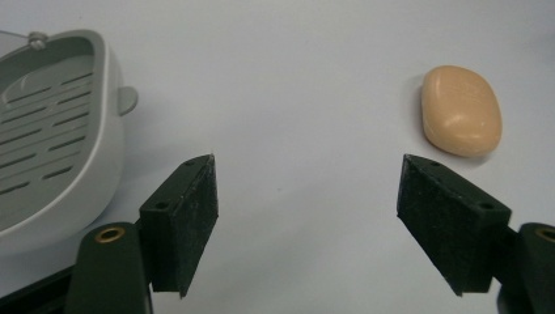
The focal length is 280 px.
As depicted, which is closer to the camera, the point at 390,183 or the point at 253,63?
the point at 390,183

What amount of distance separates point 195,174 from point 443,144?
187 mm

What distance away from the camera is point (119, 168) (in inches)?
5.14

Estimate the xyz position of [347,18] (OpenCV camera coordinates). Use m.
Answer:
(0.079, -0.153, 0.313)

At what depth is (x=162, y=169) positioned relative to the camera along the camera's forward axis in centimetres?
17.5

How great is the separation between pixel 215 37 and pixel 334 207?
7.66 inches

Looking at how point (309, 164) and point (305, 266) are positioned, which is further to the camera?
point (309, 164)

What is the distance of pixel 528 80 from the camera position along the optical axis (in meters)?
0.276

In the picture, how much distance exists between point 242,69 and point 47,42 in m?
0.130

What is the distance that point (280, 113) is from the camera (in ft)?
0.705

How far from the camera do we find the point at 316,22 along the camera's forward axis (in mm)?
301

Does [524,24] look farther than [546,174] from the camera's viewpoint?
Yes

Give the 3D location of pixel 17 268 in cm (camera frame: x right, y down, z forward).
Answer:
(-12.3, 5.4, 13.4)

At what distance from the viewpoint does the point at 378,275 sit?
15.0 cm

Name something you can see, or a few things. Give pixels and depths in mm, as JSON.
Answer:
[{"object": "dish", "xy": [55, 123], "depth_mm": 144}, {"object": "soap", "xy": [461, 110], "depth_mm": 205}]

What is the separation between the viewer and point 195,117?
0.204m

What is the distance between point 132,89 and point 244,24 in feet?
0.574

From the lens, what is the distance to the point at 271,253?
0.151 metres
